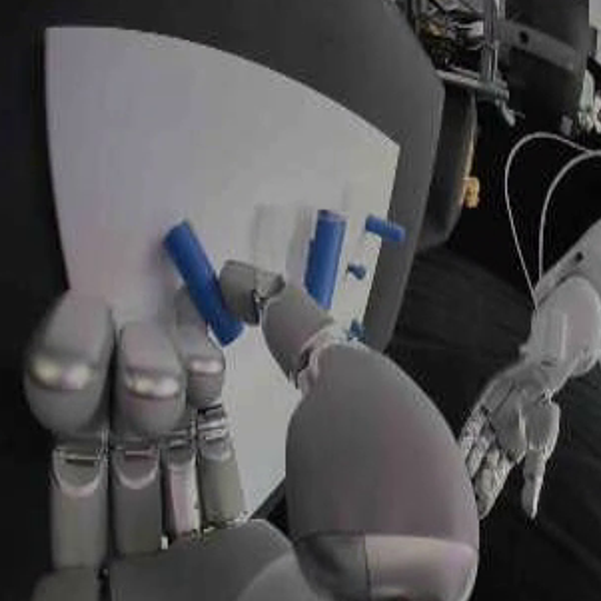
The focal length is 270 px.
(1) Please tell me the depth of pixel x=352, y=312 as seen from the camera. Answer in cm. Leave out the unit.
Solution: 36.3
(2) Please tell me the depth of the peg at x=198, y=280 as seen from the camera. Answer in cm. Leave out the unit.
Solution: 11.8
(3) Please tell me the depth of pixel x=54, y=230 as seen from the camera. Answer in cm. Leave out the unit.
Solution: 7.3
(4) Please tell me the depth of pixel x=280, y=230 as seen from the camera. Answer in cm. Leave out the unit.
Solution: 18.2
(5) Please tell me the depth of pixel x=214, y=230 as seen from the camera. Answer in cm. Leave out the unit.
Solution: 13.7
